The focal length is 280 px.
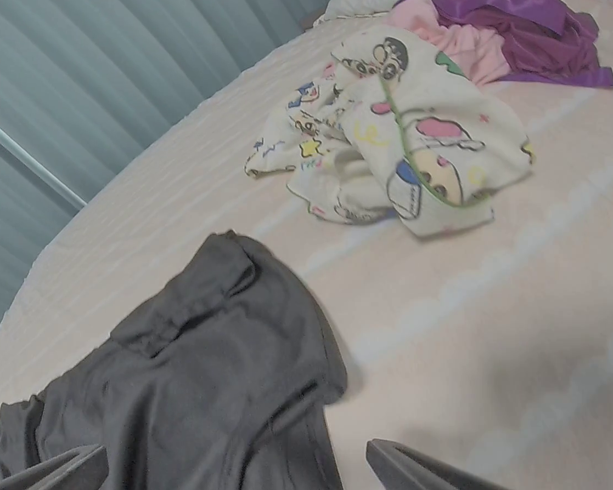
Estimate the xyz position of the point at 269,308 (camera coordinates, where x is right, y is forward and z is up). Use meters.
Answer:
(-0.024, 0.189, -0.043)

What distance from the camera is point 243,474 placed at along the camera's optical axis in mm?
118

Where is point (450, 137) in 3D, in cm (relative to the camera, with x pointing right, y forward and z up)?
(9.4, 18.1, 7.0)

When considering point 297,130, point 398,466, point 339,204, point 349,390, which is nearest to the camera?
point 398,466

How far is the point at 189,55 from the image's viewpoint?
1135 mm

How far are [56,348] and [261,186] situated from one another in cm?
39.5

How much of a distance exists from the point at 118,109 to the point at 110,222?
0.918 m

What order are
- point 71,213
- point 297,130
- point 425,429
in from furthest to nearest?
point 71,213 → point 297,130 → point 425,429

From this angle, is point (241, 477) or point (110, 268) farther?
point (110, 268)

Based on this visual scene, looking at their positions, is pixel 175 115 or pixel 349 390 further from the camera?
pixel 175 115

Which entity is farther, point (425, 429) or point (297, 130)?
point (297, 130)

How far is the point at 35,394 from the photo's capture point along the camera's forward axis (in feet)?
0.805

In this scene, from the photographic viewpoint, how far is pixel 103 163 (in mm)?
1215

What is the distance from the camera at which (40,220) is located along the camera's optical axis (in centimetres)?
117.8

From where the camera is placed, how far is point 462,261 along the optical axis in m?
0.168

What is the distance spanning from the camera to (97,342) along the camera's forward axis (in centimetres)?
26.5

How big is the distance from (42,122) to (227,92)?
0.990 m

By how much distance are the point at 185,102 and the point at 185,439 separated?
1451mm

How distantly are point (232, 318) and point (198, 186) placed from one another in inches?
11.30

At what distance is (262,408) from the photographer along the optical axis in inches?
5.46

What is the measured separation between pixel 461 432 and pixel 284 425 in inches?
3.43

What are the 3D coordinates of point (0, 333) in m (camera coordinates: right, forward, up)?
(-1.087, 0.604, -0.267)

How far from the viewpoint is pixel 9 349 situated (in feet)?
1.432
